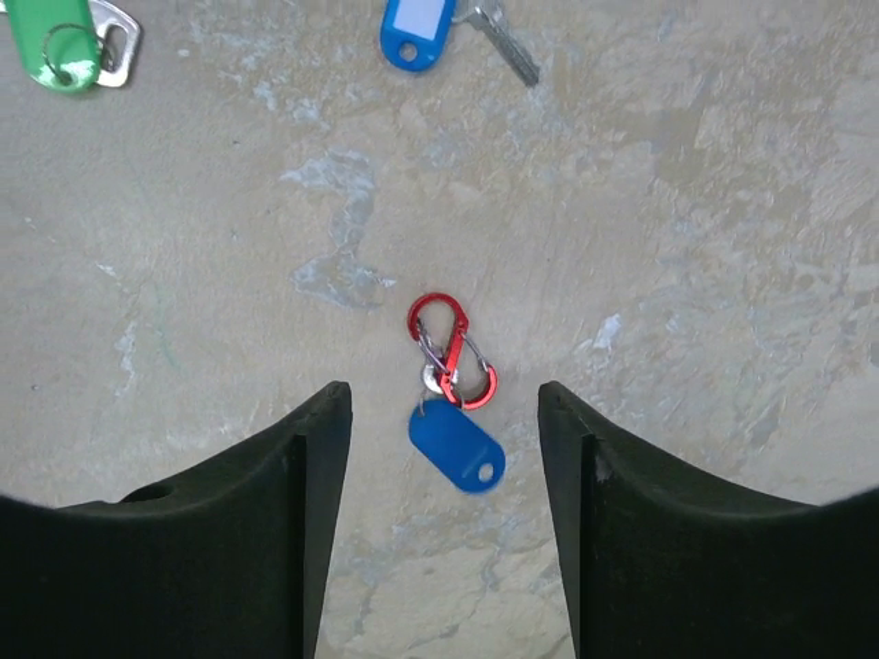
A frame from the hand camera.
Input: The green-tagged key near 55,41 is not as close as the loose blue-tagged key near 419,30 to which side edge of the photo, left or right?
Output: right
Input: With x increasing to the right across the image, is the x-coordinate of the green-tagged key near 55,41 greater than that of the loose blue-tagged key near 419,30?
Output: no
